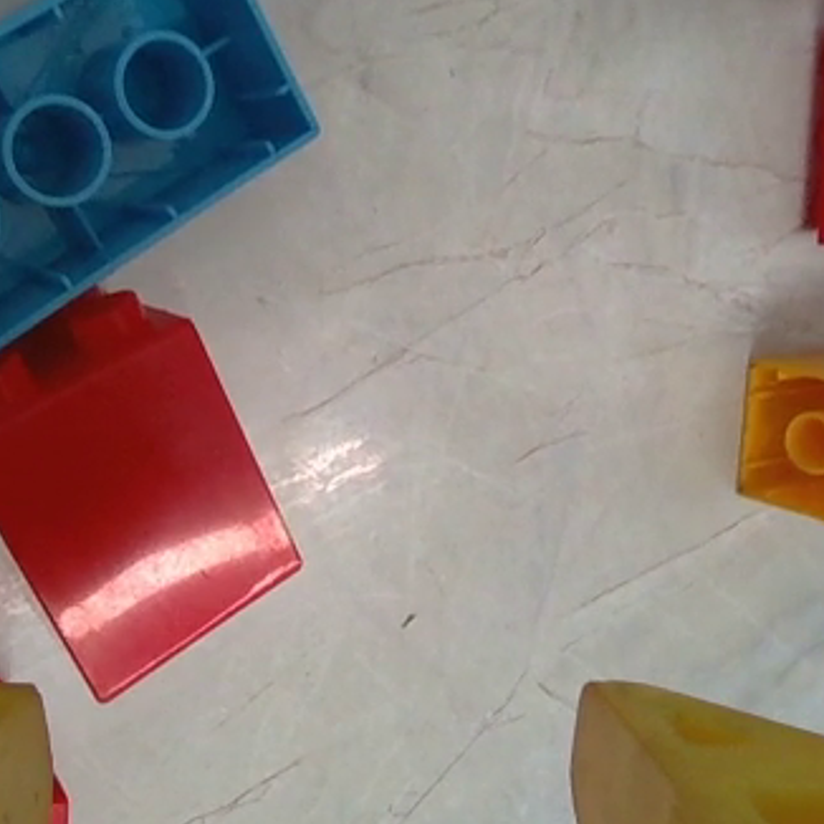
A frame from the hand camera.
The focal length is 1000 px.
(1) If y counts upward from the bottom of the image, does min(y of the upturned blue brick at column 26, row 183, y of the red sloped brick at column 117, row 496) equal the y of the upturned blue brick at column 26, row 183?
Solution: No
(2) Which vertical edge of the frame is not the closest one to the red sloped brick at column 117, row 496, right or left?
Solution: Right
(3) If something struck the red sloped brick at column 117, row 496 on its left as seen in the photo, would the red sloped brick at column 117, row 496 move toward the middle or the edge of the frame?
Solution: The middle
